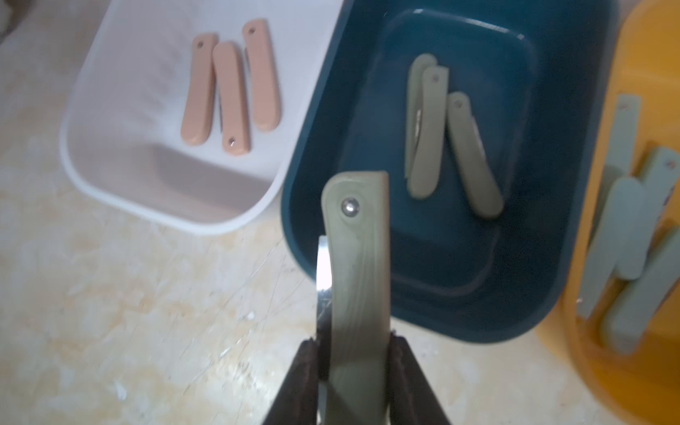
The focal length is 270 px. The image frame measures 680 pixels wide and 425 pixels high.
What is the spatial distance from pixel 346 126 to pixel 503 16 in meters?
0.152

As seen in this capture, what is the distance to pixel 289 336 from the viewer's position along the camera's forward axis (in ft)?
0.723

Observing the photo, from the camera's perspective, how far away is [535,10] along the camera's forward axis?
0.200 metres

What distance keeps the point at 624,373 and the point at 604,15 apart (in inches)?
8.92

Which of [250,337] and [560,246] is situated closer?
[560,246]

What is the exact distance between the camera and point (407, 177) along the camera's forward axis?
219mm

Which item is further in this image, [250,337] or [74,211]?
[74,211]

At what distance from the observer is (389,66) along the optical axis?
23.9cm

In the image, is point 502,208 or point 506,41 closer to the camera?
point 502,208

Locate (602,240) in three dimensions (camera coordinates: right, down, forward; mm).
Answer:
(188, 19, 189)

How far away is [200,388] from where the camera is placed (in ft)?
0.729

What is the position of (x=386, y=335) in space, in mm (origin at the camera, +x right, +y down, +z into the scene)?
(15, 36, 86)

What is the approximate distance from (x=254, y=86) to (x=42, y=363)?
0.922 feet

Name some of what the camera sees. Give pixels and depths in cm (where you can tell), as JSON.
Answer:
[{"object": "yellow box", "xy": [676, 42]}, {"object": "blue box", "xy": [571, 92], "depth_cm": 17.4}, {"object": "sage grey-green knife", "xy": [357, 271]}]

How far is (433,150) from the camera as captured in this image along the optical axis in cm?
21.2

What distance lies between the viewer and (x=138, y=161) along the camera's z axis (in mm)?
247

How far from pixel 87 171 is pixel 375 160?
8.14 inches

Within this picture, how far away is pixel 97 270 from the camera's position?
24.6cm
